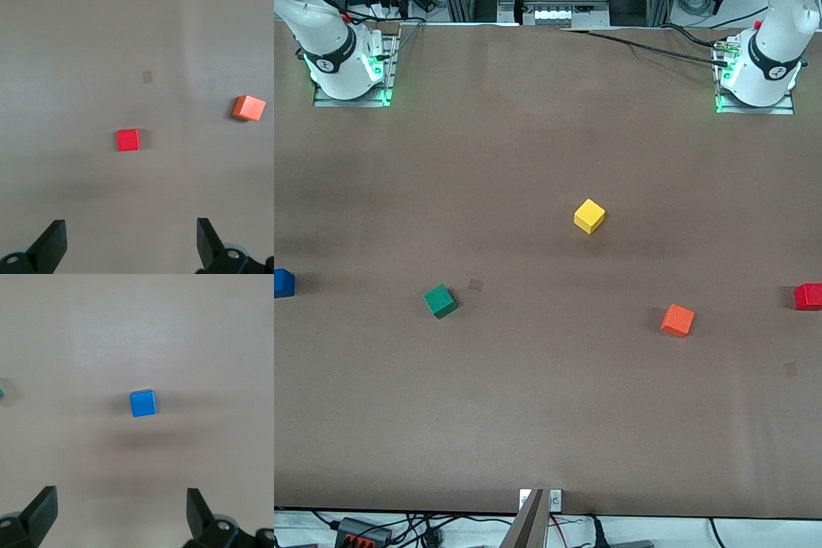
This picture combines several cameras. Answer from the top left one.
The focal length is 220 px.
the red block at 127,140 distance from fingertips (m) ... 0.371
